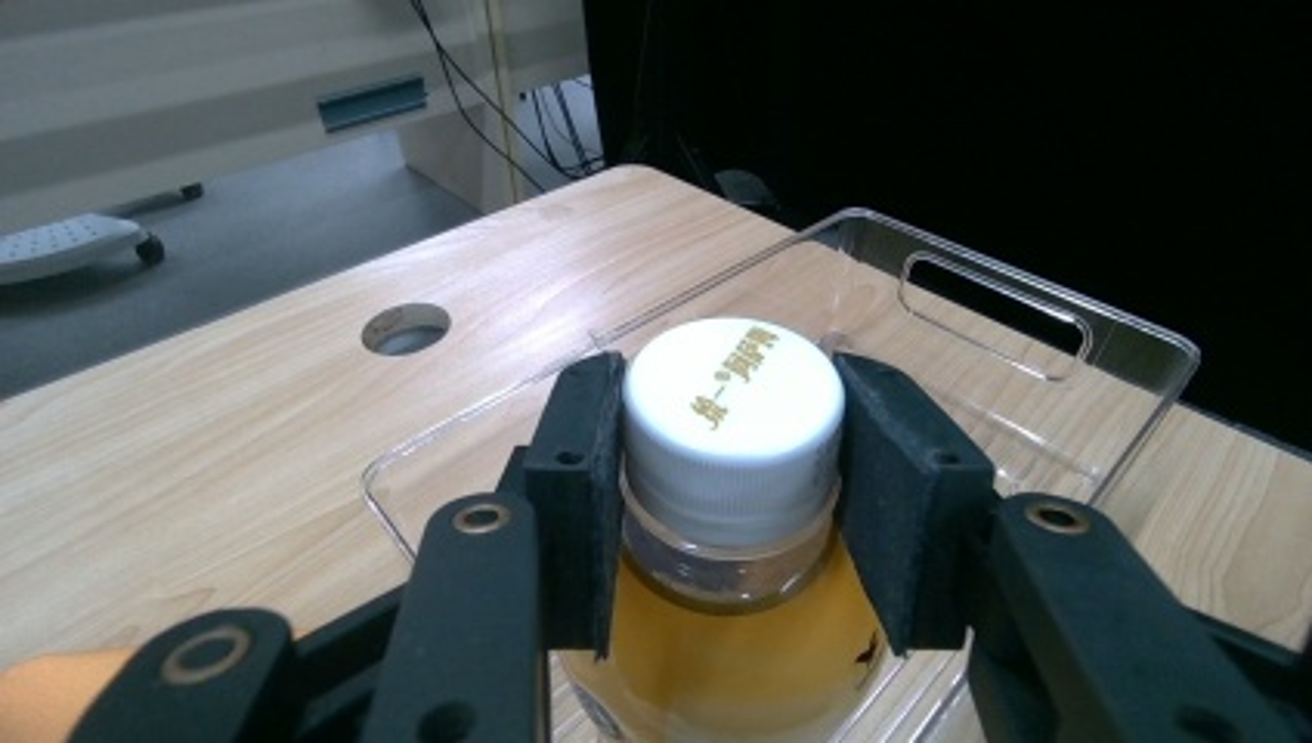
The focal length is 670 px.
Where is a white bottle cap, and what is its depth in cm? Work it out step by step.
Pixel: (731, 382)
Edges: (626, 433), (837, 433)
Size in pixels = 837 - 626 = 211 px
Real size ≈ 2.5 cm
Depth = focal length × real size / size in pixels = 670 × 2.5 / 211 = 7.9 cm
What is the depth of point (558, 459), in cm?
7.2
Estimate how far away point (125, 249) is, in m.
1.495
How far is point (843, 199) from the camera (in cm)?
141.1
